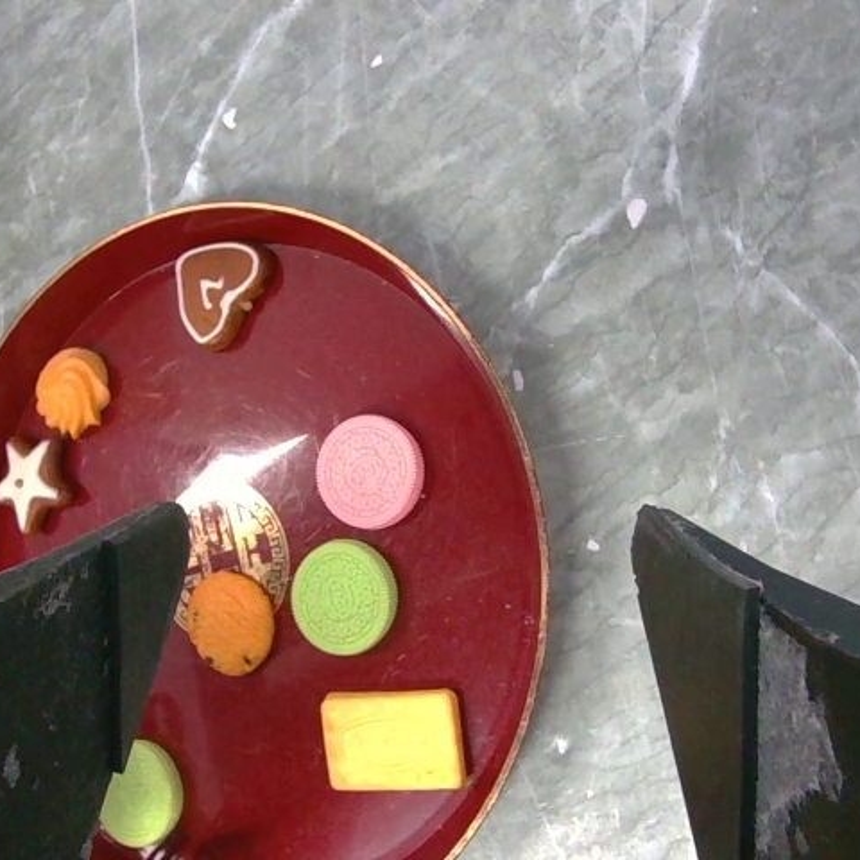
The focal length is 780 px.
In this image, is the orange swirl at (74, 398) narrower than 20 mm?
no
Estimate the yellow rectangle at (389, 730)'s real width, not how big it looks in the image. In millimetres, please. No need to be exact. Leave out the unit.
36
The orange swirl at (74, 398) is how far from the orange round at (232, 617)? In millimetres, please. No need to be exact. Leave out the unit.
130
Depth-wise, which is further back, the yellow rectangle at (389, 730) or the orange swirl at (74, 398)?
orange swirl
